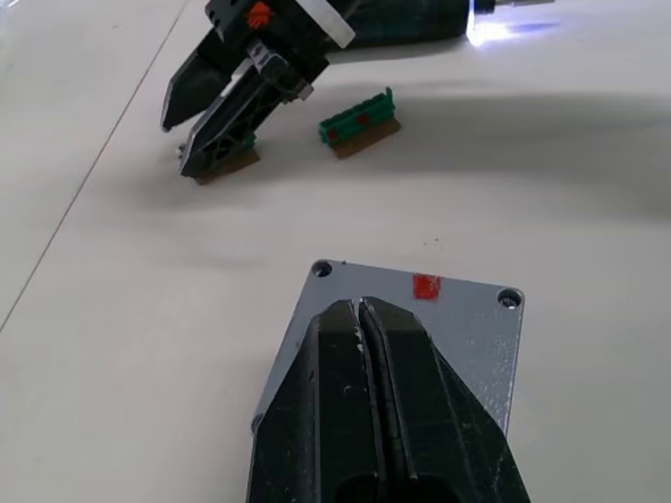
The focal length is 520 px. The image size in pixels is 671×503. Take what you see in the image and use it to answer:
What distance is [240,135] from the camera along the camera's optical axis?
28.8 centimetres

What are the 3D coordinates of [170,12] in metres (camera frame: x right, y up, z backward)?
(-0.136, 0.196, -0.421)

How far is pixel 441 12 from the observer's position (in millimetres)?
335

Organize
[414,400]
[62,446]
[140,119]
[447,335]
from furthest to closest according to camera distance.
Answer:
[140,119]
[62,446]
[447,335]
[414,400]

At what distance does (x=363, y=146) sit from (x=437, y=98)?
0.193 feet

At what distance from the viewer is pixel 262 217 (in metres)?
0.279

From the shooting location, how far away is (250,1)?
248 mm

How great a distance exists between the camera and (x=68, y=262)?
0.911 feet

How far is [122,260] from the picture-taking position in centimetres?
27.4

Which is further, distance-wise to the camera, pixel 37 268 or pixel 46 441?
pixel 37 268

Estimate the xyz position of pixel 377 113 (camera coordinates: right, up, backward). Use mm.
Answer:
(24, 80, -306)

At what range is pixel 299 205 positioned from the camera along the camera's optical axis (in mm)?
281

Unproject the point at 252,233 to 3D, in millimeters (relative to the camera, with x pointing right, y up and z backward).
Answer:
(-44, 9, -273)

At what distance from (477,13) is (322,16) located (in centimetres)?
14.7

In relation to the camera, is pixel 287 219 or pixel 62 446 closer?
pixel 62 446

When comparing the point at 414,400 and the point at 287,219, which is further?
the point at 287,219

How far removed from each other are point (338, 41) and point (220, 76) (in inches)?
2.74

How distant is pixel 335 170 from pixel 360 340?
229 millimetres

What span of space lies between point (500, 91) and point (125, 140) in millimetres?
238

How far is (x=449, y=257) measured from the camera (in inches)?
9.85

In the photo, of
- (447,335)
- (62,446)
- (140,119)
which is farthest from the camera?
(140,119)

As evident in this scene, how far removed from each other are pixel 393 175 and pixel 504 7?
170 mm

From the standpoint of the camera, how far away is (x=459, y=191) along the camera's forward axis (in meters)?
0.276
